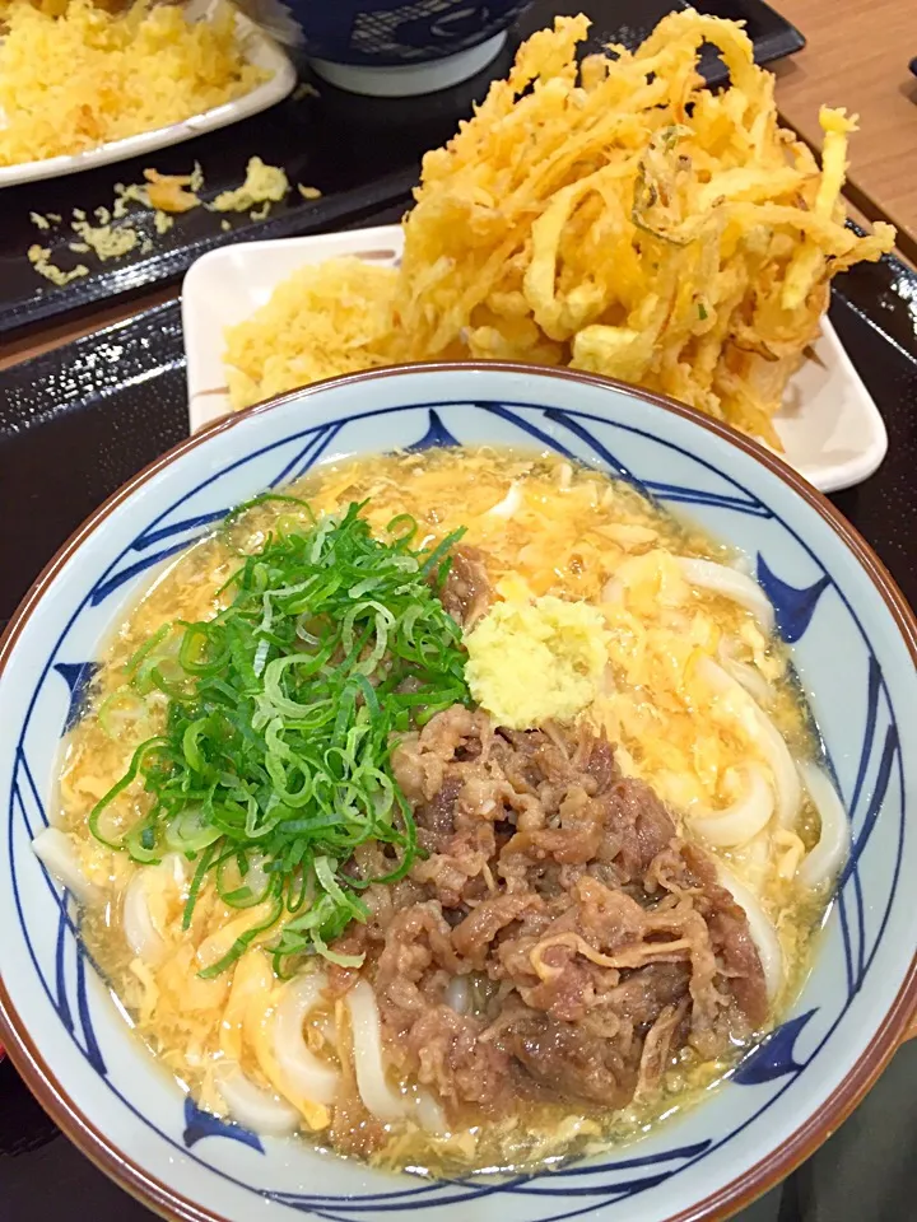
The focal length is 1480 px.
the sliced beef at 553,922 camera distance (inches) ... 11.5
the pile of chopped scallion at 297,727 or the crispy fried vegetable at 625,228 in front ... pile of chopped scallion
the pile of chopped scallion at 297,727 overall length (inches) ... 4.2
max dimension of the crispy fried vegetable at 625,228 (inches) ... 7.3
